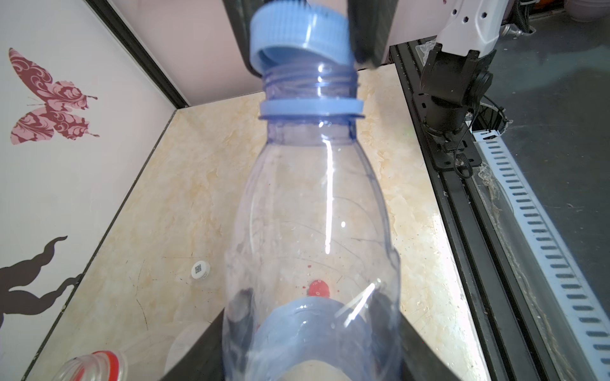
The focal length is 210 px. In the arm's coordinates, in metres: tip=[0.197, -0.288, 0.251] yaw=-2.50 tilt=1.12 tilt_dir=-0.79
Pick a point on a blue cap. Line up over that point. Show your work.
Blue cap: pixel (297, 29)
Going straight down, the gripper lands at: (356, 332)
Offset right in the picture ≈ 0.020 m (measured in the arm's xy plane; from this camera angle, the point appears left of the landing spot)
Offset up in the picture ≈ 0.045 m
Picture right, in the arm's axes = (cos(yaw), sin(yaw)) = (cos(-2.50), sin(-2.50)) = (-0.801, -0.598)
Picture up, in the arm's axes = (-sin(yaw), cos(yaw)) = (0.598, -0.801)
Move = offset right · picture right + offset up · picture up = 0.020 · (-0.801, -0.598) + 0.045 · (0.598, -0.801) = (0.011, -0.048) m
Goal = tip + move = (0.197, -0.288) + (0.011, -0.048) = (0.208, -0.336) m
Distance to move = √(0.011² + (-0.048)²) = 0.049 m
Lined up before the move (within 0.02 m)? 0.049 ≥ 0.02, so no
